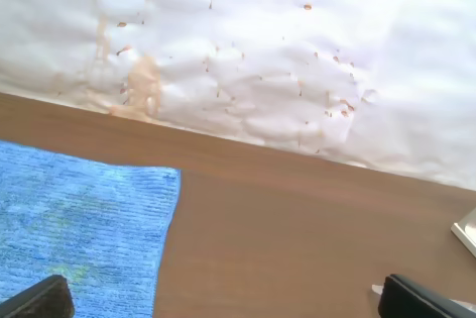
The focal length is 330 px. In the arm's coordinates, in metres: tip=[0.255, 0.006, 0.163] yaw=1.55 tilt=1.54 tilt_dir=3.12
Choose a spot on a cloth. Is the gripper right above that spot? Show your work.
Cloth: pixel (3, 234)
Going straight down, the gripper lands: below the image
Offset right in the image ≈ -0.182 m
Offset up in the image ≈ 0.162 m
Image right, in the arm's axes = (cos(yaw), sin(yaw)) = (cos(1.55), sin(1.55)) = (0.021, 1.000)
Image up, in the arm's axes = (-sin(yaw), cos(yaw)) = (-1.000, 0.021)
Move = offset right * image right + offset up * image up = -0.182 * (0.021, 1.000) + 0.162 * (-1.000, 0.021) = (-0.166, -0.179) m
Target = tip + move = (0.255, 0.006) + (-0.166, -0.179) = (0.089, -0.173) m
Length of the move = sqrt((-0.166)^2 + (-0.179)^2) = 0.244 m
Lined up (within 0.02 m)? 0.244 >= 0.02, so no
